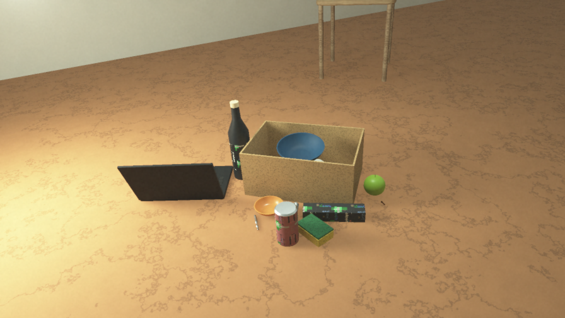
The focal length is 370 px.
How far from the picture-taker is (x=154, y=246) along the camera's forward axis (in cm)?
112.3

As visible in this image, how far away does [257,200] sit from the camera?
4.086 feet

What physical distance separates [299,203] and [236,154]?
29.3 cm

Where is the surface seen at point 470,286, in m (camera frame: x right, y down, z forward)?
(0.471, 0.319, 0.927)

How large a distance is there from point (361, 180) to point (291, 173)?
0.969ft

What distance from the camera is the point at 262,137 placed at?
141.8cm

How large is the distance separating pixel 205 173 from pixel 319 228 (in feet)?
1.317

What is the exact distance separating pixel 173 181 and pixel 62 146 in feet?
2.831

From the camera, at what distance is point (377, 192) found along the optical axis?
48.65 inches

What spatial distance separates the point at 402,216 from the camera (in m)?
1.170

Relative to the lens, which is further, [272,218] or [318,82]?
[318,82]

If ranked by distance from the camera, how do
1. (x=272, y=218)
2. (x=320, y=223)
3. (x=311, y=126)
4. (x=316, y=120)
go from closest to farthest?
(x=320, y=223) → (x=272, y=218) → (x=311, y=126) → (x=316, y=120)

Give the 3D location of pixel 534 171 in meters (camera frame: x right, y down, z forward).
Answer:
(0.905, 0.044, 1.332)

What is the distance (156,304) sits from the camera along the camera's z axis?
941 millimetres

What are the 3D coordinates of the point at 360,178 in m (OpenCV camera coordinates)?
(0.286, 0.073, 1.360)

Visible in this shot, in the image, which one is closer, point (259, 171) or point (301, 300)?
point (301, 300)

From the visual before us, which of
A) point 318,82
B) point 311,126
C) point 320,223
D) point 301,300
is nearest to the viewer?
point 301,300

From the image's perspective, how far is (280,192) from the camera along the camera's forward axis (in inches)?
49.74

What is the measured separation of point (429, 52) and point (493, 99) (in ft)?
2.981

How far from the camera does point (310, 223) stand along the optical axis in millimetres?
1115

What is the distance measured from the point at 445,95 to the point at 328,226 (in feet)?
4.143

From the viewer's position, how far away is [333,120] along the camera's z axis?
70.88 inches
